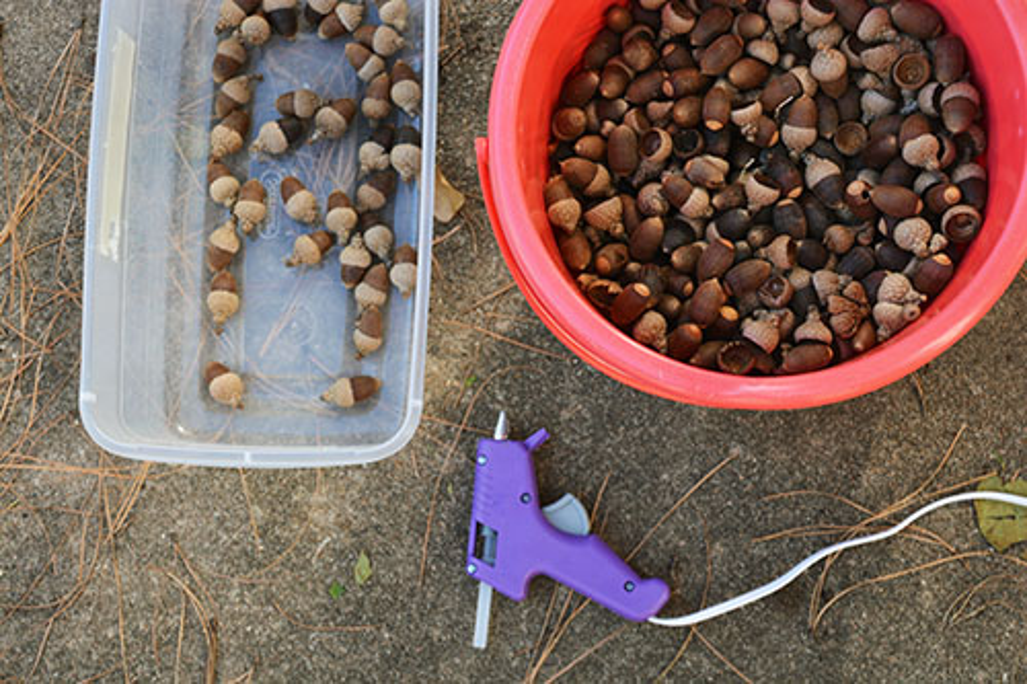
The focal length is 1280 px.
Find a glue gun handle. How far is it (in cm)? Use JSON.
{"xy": [602, 576], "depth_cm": 76.1}
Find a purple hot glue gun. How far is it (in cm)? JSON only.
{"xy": [541, 539], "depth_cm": 76.2}
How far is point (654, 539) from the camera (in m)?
0.788
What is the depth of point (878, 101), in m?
0.707
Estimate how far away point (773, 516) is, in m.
0.784
